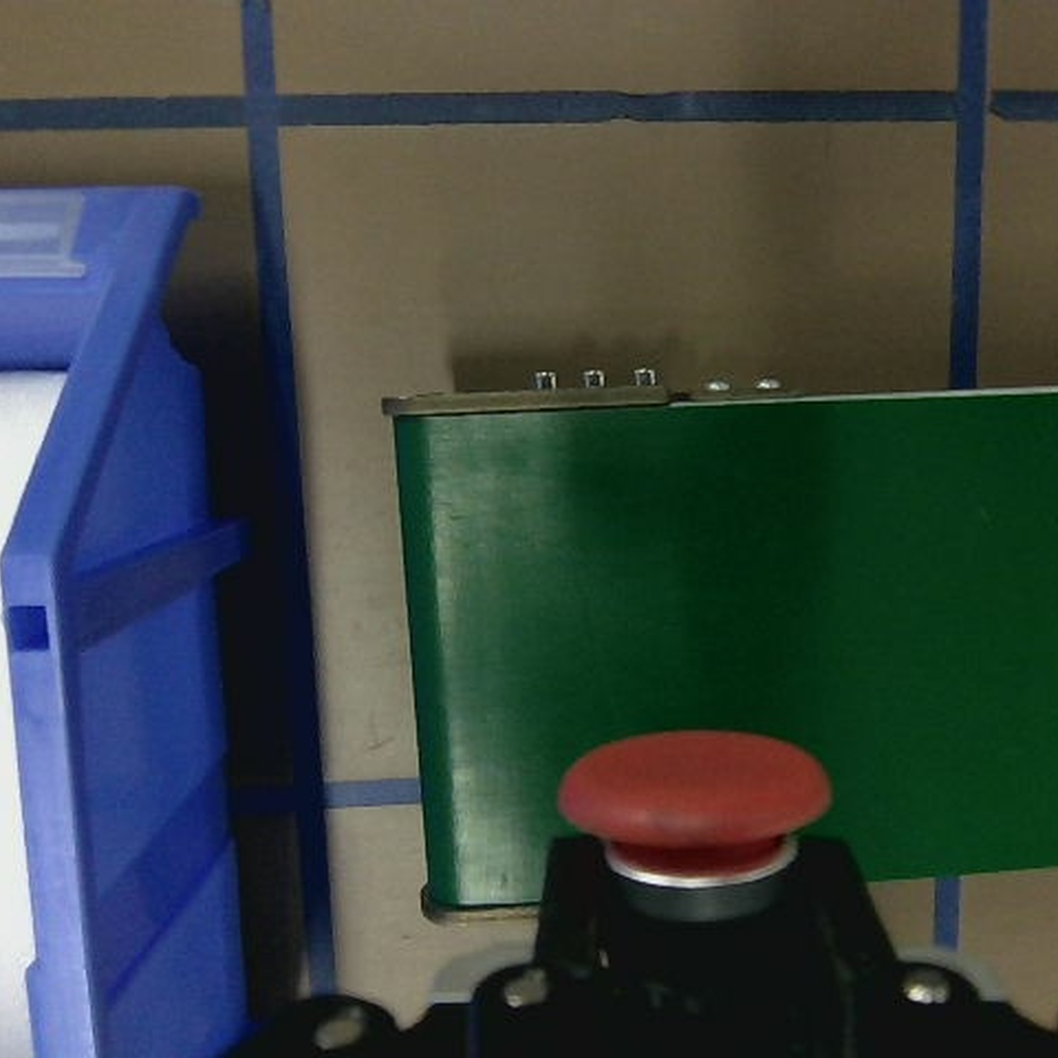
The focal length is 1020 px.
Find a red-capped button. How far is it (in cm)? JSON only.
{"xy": [684, 803], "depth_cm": 13.6}
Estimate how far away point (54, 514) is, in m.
0.23
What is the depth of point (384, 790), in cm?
37.6
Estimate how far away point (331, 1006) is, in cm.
10.7
